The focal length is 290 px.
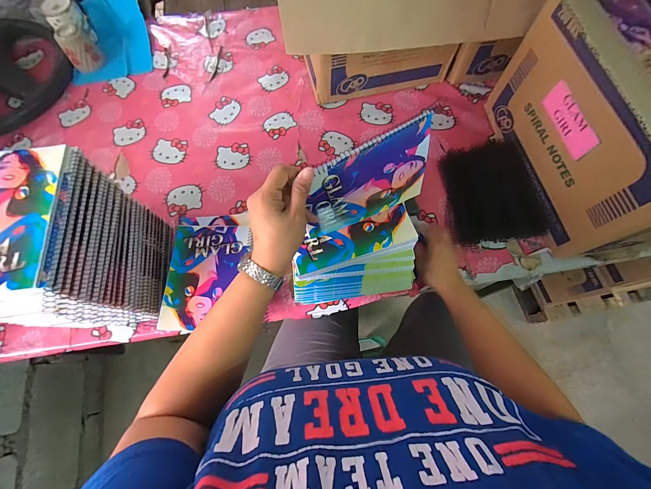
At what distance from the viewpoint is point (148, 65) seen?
2.591 ft

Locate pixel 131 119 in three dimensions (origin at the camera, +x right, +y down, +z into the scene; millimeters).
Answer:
(-489, -314, 733)

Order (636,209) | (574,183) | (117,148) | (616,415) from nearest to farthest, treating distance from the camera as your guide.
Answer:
(636,209) → (574,183) → (117,148) → (616,415)

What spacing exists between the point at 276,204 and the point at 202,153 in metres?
0.474

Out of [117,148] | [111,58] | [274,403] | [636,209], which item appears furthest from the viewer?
[111,58]

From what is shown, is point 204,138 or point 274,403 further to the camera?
point 204,138

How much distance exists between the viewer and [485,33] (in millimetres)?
559

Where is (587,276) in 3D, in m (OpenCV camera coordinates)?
(0.831, 0.102, 0.923)

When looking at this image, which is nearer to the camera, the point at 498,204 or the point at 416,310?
the point at 498,204

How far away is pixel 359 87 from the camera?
70.8 cm

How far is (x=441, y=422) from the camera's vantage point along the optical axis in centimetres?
23.4

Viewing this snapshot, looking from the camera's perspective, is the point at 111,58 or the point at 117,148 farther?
the point at 111,58

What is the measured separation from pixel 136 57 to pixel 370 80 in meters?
0.640

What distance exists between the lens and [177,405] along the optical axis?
11.64 inches

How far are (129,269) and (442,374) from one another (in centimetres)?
48.3

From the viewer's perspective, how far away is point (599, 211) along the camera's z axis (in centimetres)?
47.8

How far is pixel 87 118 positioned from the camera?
0.738 m

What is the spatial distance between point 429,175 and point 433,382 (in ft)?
1.659

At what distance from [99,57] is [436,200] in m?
0.950

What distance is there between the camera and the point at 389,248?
464 mm

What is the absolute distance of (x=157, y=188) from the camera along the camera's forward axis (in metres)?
0.665

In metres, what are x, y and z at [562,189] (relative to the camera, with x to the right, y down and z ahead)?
(0.440, -0.103, 0.541)

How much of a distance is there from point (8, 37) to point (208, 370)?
1.097m
